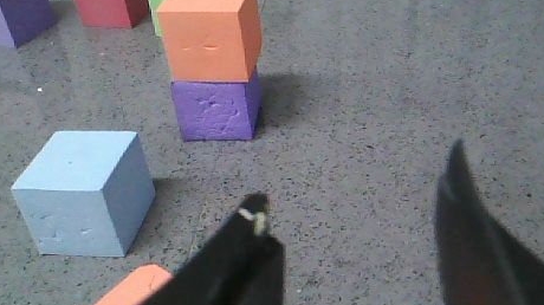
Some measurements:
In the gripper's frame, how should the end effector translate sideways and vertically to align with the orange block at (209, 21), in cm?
Move the gripper 10.3 cm left and 4.4 cm down.

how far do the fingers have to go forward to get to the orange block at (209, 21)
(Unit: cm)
Something like 31.4 cm.

